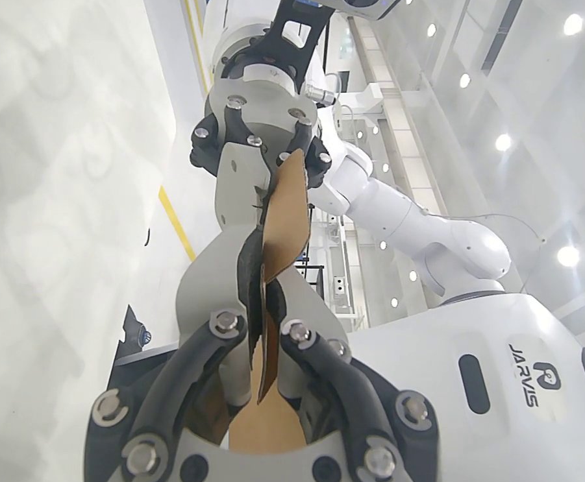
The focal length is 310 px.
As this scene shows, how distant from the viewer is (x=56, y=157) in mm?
258

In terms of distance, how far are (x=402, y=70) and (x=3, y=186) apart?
22.068 ft

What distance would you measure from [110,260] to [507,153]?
518.8 cm

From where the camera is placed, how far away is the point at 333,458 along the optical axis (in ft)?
0.197

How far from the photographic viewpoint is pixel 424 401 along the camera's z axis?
0.075 m

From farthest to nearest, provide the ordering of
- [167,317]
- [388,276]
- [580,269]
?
[388,276] > [580,269] > [167,317]

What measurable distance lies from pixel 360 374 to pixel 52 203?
0.297m

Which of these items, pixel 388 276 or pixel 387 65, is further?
pixel 387 65

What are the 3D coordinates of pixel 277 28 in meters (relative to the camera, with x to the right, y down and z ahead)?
(-0.010, -0.143, 0.210)

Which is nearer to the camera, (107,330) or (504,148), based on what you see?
(107,330)

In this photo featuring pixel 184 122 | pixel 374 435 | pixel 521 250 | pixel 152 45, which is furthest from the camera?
pixel 521 250

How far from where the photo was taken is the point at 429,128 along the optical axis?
17.730 feet

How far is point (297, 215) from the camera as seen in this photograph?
0.115 meters

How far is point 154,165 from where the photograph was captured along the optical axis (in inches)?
19.55

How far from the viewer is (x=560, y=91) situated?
143.06 inches

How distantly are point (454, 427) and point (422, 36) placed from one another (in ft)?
21.454

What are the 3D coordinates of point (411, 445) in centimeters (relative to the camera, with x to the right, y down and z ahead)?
(2.6, 4.4, 6.6)

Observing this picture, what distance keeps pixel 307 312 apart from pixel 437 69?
6.219 m

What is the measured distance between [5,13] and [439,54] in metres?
6.158

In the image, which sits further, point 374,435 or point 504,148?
point 504,148

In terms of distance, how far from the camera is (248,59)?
8.93 inches

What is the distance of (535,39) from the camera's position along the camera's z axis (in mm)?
3784

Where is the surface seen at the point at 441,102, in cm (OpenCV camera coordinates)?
(244.2, -226.3, 530.0)
